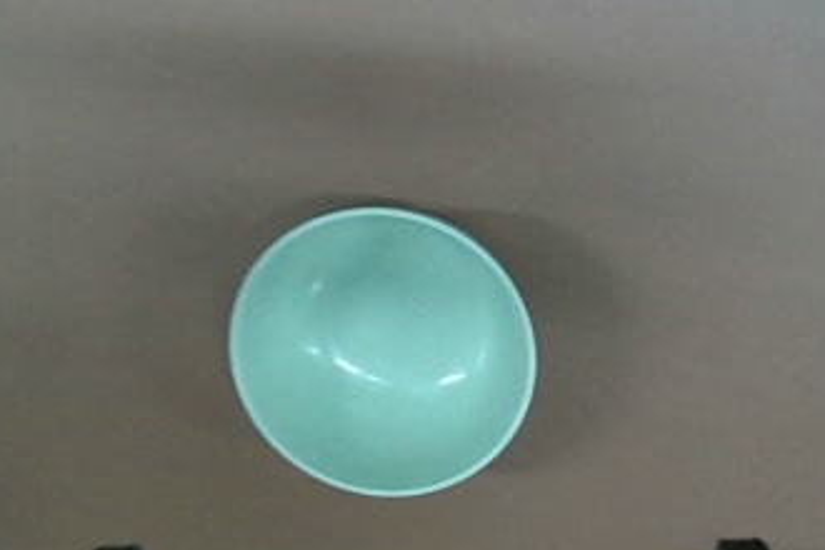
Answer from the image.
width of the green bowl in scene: 136 mm.
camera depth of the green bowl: 474 mm.
